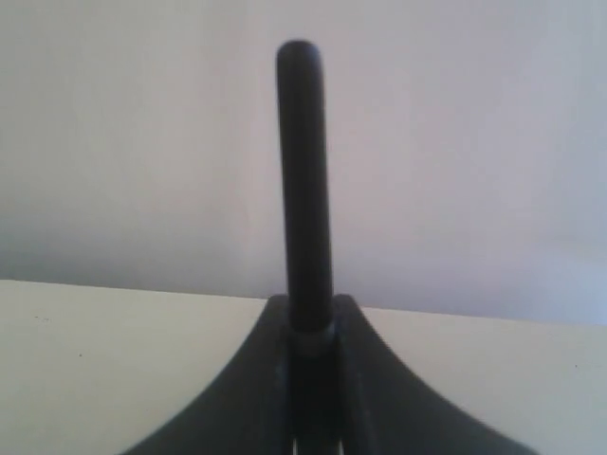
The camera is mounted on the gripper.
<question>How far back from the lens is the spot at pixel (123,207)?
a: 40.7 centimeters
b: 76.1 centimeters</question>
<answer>b</answer>
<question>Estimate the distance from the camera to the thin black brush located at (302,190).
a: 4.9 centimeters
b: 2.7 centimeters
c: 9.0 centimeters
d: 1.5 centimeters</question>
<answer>c</answer>
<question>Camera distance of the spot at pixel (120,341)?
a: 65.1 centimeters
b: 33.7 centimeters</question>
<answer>a</answer>
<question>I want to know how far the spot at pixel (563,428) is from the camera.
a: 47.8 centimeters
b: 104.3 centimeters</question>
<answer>a</answer>
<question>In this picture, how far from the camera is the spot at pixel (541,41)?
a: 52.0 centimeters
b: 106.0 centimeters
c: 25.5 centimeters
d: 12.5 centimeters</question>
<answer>a</answer>
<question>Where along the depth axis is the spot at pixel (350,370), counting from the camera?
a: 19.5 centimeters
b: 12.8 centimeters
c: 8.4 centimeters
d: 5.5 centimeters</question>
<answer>c</answer>
